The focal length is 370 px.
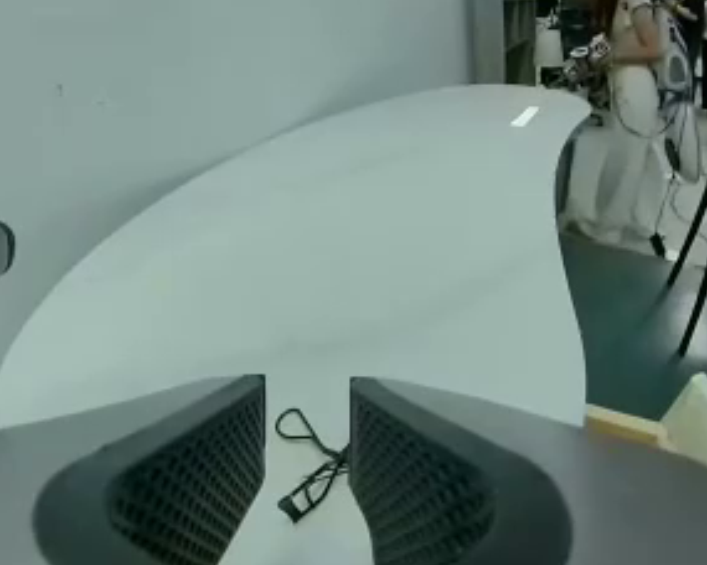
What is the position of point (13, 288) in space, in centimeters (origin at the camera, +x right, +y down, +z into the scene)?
(-49.0, 3.5, 42.9)

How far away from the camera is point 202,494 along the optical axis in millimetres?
83

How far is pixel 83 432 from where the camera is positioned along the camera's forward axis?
2.55 inches

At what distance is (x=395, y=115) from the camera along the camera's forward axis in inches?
30.35

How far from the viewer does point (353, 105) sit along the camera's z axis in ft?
2.989

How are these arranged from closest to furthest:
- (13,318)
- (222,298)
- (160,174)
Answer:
(222,298) < (13,318) < (160,174)

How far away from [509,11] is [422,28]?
62.8 cm

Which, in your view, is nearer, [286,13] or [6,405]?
[6,405]

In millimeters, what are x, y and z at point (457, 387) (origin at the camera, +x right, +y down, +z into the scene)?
(73, 75, 268)

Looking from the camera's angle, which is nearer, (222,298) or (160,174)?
(222,298)

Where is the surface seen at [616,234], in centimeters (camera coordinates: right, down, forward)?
(146.5, -20.5, 191.5)

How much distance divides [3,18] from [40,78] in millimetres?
97

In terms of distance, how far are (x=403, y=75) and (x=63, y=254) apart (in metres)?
1.038

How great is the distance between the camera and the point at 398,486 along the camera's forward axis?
98 mm

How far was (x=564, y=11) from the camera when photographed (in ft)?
8.809

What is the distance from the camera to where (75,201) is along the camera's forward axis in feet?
1.520

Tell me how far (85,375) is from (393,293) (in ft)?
0.937

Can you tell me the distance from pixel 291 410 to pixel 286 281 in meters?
0.142

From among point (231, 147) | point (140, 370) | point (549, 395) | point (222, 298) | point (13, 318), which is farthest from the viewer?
point (231, 147)

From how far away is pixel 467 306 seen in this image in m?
0.325

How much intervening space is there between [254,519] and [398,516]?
151 mm

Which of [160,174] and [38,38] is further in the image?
[160,174]

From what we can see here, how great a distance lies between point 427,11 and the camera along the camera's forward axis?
1064mm
